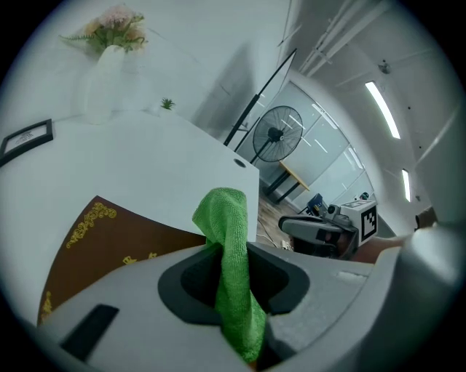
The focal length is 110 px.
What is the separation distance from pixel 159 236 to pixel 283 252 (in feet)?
0.35

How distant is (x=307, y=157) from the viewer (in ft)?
8.05

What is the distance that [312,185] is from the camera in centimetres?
265.7

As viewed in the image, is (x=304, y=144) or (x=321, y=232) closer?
(x=321, y=232)

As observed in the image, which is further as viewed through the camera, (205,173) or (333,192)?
(333,192)

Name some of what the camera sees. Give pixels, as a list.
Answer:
- book (131, 243)

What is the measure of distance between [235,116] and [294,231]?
5.999 ft

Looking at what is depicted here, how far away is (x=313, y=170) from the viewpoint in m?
2.52

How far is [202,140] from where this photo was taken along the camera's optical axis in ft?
1.48

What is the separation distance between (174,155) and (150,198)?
0.16m

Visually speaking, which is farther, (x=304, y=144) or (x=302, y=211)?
(x=302, y=211)

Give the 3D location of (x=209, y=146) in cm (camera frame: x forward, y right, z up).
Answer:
(45.1, -9.8, 18.1)

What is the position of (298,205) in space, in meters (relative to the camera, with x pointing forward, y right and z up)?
(2.957, 1.957, -0.531)

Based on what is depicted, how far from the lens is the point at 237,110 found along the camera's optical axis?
1.44m

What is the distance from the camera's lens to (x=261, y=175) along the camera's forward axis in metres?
2.90

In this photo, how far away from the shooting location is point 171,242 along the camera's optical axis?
8.9cm

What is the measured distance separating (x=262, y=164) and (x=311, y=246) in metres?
2.79

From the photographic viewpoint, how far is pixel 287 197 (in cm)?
291.2
